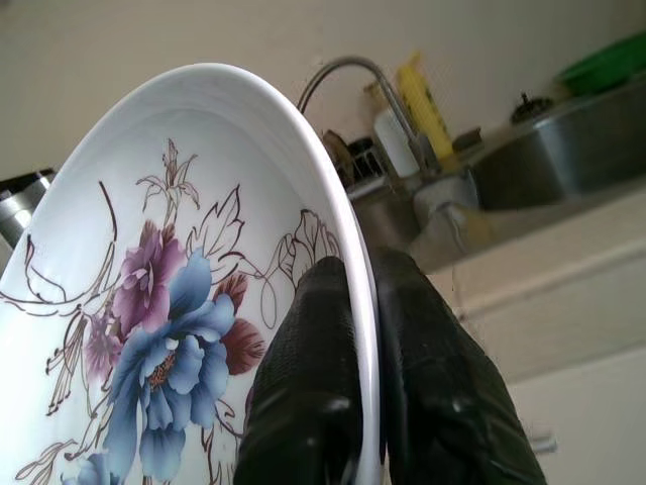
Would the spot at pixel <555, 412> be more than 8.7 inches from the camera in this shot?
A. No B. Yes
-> B
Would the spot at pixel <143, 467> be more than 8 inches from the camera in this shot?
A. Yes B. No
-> B
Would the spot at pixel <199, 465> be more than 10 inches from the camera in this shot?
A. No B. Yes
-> A
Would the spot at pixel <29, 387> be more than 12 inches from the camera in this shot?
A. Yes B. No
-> B
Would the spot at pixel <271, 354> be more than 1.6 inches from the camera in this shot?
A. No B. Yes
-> B
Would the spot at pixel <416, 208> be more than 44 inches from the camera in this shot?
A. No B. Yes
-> A
